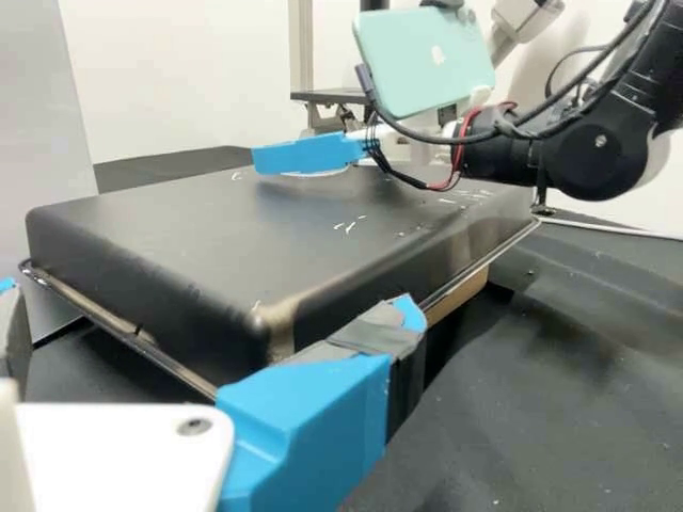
As far as I can tell, point (610, 491) is 10.1 in from the camera.
A string stretched from point (626, 428) to point (40, 81) would measure 18.4 in.
The direct distance between point (28, 143) and point (610, 491) works out to 17.4 in.
The distance from point (33, 123) to point (592, 429) is 17.3 in.
